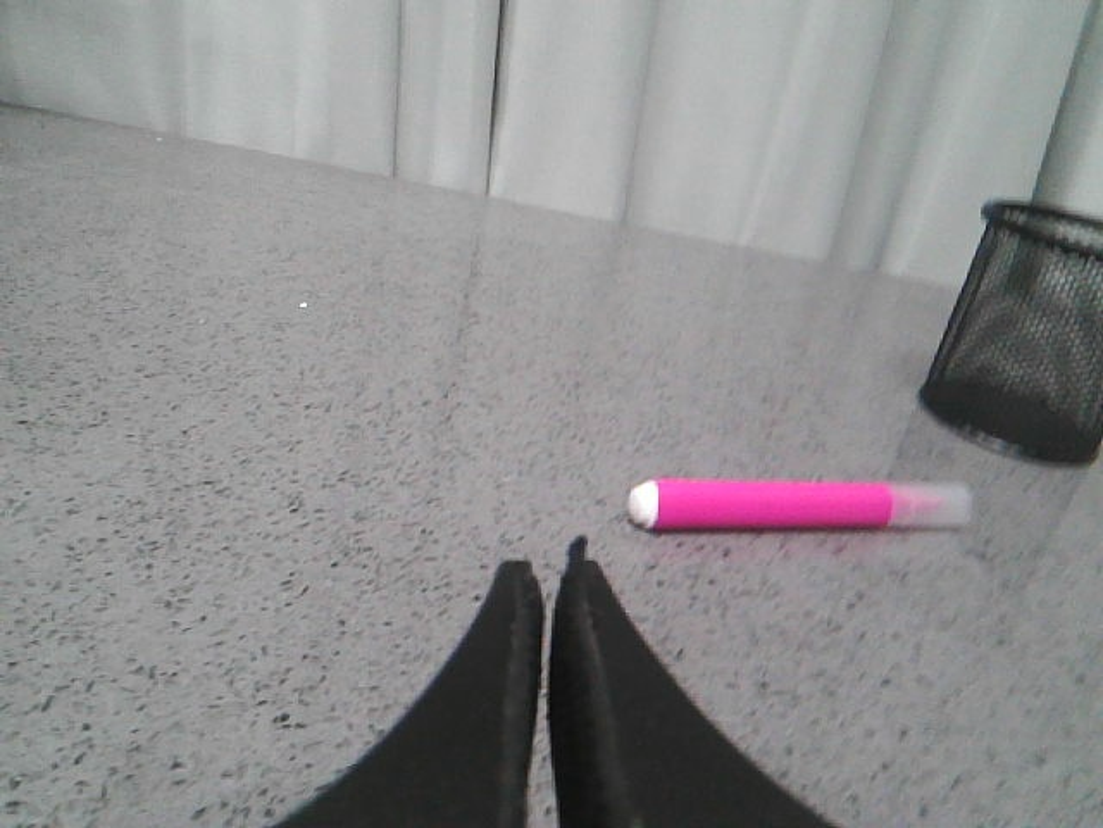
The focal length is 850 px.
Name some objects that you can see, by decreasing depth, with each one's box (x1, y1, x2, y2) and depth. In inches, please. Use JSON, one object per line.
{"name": "black mesh cup", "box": [920, 202, 1103, 464], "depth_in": 14.7}
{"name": "pink marker", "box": [627, 478, 972, 531], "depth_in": 10.7}

